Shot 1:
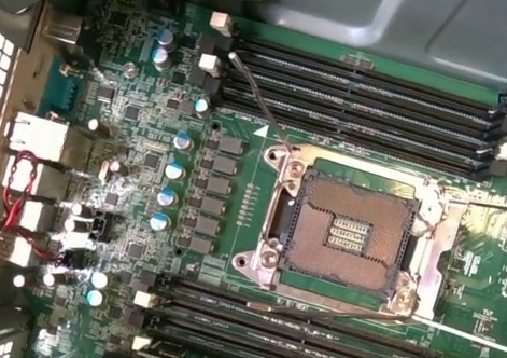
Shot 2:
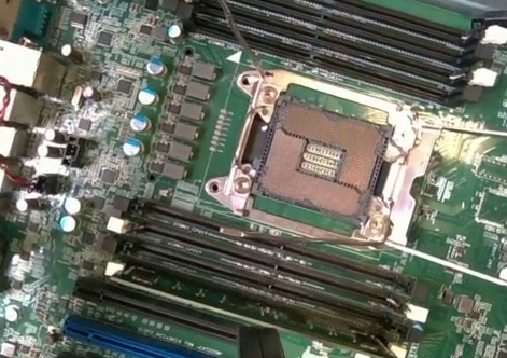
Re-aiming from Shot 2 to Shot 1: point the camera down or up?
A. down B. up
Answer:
B
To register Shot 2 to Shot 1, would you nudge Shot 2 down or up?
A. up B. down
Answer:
B
